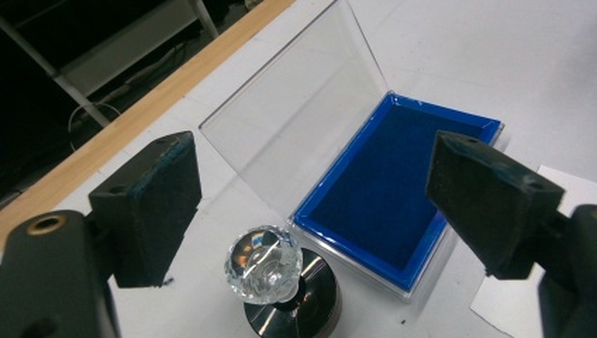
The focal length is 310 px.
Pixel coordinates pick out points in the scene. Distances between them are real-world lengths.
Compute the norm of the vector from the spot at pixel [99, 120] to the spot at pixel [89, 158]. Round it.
133 cm

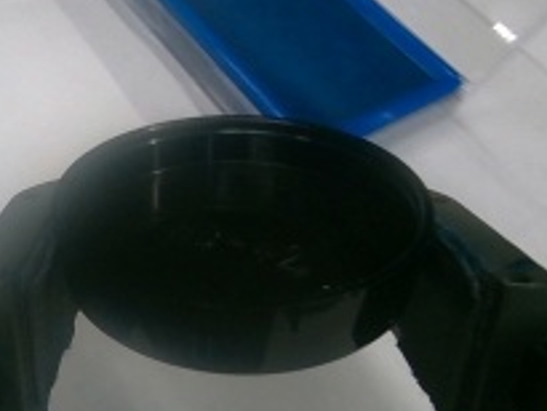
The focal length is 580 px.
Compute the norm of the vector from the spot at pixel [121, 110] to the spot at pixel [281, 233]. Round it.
12 cm

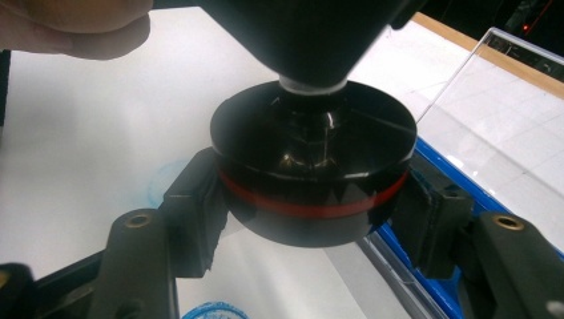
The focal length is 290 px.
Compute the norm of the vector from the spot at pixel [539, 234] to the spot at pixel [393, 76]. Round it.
28 cm

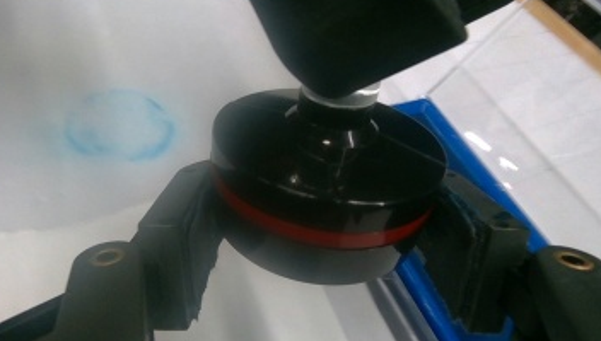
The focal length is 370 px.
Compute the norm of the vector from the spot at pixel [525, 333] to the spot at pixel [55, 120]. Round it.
19 cm

